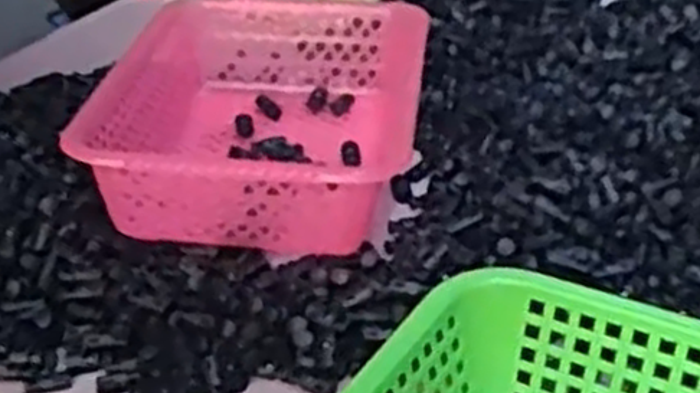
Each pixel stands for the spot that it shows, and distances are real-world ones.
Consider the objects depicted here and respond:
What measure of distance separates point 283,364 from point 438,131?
0.31 m

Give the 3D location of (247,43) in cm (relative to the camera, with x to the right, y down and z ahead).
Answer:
(-8.7, -12.8, 94.4)

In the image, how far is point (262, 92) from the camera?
935mm

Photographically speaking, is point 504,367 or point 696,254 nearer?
point 504,367

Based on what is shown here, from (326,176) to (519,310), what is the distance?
0.15 metres

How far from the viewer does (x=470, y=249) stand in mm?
692

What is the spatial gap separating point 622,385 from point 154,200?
300mm

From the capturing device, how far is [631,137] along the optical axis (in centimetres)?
80.6

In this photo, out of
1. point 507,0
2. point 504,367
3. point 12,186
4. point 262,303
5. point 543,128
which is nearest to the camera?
point 504,367

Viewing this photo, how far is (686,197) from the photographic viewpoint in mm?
750

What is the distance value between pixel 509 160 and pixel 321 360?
235 millimetres

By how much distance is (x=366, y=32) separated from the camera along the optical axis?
0.93 meters

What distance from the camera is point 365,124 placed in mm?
885

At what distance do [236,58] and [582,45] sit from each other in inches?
11.46

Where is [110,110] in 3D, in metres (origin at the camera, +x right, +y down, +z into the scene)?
(-0.162, -0.058, 0.749)

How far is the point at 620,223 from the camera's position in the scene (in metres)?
0.72

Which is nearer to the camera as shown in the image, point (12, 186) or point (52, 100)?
point (12, 186)

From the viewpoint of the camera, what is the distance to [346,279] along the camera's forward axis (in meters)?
0.68

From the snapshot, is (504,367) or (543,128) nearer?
(504,367)

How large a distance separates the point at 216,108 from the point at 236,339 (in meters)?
0.30

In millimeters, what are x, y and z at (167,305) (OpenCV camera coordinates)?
(-107, 64, 651)

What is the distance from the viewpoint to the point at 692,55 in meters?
0.90

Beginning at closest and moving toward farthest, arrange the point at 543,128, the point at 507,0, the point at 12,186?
the point at 12,186 → the point at 543,128 → the point at 507,0
